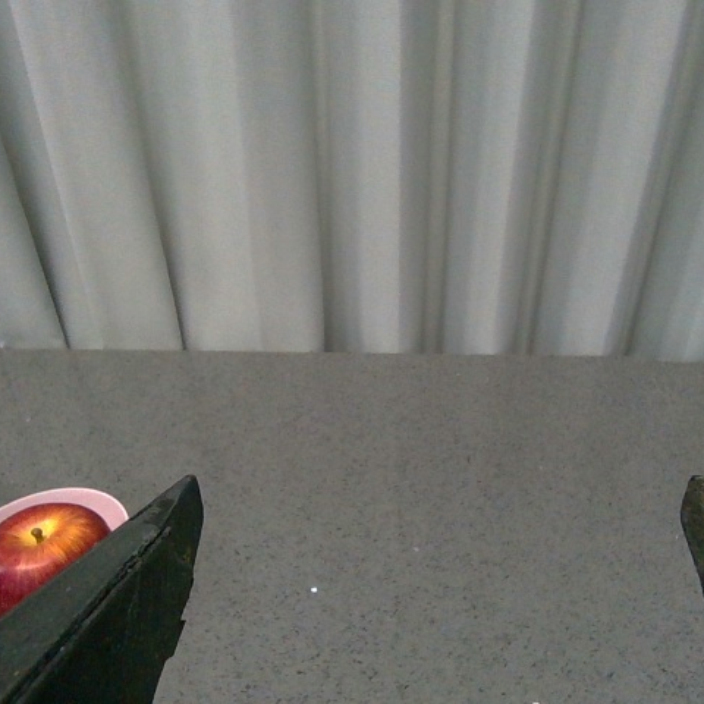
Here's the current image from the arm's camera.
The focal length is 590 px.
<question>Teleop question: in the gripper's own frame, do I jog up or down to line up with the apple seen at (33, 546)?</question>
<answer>down</answer>
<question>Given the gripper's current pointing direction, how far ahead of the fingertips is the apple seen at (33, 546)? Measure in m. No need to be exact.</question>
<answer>0.17 m</answer>
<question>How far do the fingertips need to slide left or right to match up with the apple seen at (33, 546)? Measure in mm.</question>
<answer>left: 220 mm</answer>
